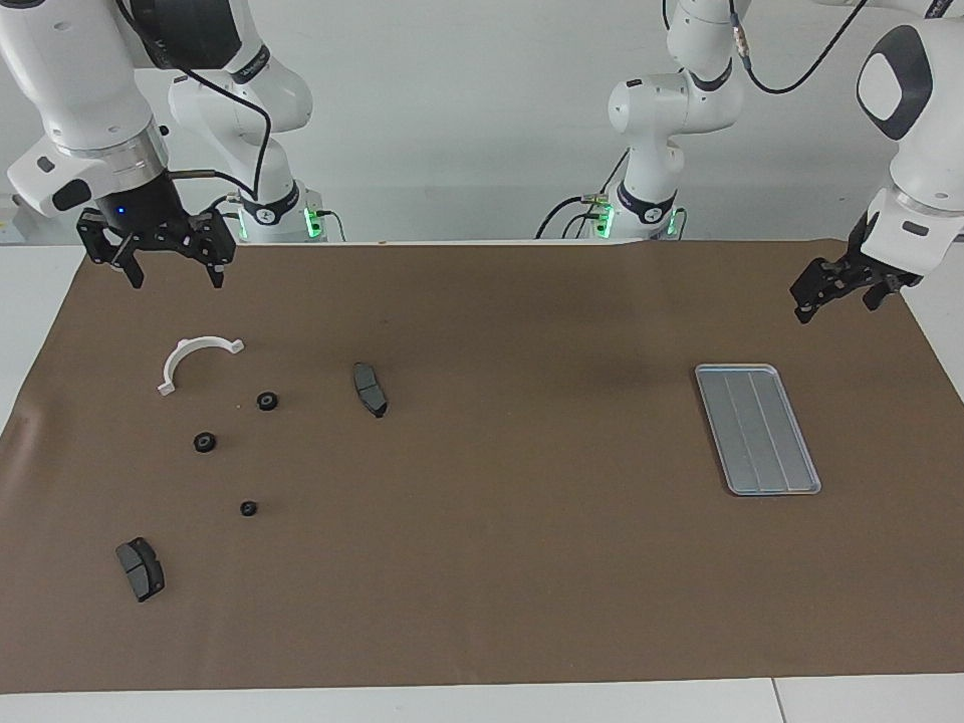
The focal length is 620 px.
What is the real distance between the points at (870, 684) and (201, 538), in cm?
91.6
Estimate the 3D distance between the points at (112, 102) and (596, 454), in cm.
77.0
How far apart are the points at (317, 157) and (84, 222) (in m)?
1.259
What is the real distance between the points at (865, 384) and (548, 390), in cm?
54.9
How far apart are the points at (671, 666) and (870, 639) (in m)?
0.277
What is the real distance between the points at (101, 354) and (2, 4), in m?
0.745
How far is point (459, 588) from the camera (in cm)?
84.8
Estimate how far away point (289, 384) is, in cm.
104.3
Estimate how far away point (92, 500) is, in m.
0.912
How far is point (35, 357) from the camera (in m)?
1.059
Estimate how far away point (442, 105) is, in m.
1.685
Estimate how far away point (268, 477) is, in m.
0.941
